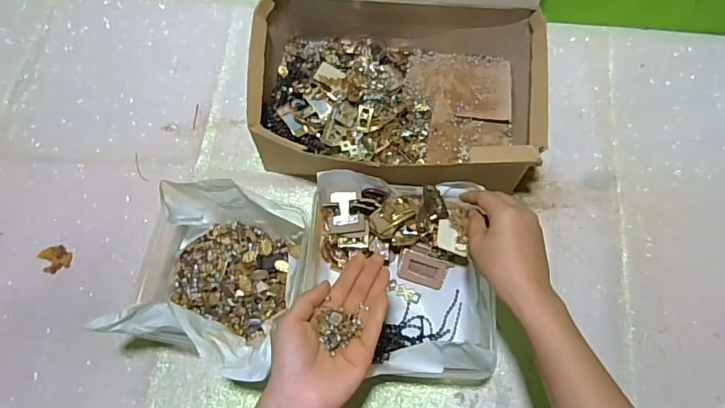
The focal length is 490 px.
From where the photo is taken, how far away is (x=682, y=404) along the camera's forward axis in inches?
20.54

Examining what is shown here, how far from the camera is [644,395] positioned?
527 mm

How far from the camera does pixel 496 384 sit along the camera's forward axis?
1.747 feet

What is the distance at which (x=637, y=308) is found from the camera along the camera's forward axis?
0.557 meters

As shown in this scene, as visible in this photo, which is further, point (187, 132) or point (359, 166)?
point (187, 132)

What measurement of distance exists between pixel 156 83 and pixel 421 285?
17.39 inches

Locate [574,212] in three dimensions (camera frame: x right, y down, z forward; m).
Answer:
(0.258, 0.010, 0.593)

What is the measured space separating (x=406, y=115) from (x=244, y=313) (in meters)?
0.310

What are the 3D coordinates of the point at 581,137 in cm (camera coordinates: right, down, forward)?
(28.5, -8.7, 63.6)

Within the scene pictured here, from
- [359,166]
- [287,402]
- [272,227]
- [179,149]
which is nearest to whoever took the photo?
[287,402]

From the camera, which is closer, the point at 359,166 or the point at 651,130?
the point at 359,166

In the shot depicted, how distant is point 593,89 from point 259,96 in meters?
0.439

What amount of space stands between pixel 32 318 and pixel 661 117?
2.665 ft

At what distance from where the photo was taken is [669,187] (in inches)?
23.83

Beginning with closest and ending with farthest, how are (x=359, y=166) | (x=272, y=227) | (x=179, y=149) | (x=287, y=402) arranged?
(x=287, y=402)
(x=359, y=166)
(x=272, y=227)
(x=179, y=149)

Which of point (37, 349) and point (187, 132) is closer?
point (37, 349)

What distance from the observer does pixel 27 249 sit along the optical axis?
588 millimetres

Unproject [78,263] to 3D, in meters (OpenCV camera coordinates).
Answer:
(-0.338, 0.071, 0.583)

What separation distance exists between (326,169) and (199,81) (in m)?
0.258

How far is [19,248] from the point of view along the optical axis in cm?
58.7

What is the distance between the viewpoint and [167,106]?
0.649m

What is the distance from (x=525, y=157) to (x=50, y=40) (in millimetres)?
647

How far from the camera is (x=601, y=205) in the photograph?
23.45 inches
